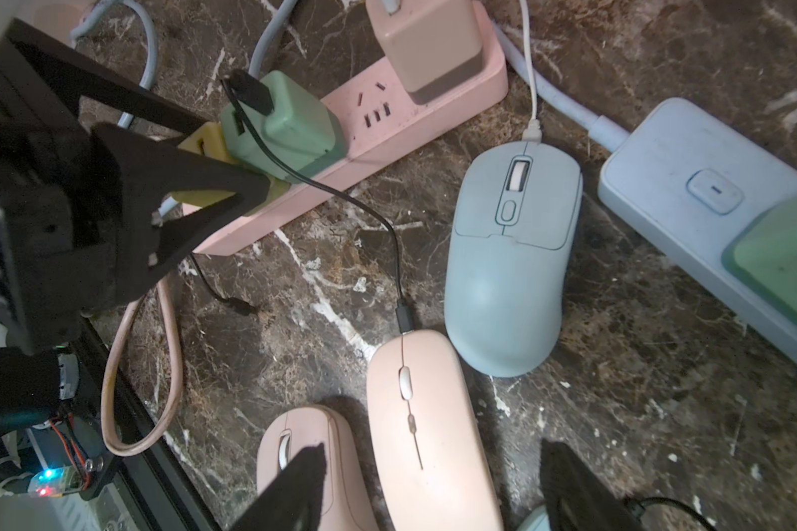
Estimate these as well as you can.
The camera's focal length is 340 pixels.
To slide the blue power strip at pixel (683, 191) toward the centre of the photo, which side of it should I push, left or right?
Right.
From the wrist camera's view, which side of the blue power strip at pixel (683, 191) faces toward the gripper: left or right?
Left.
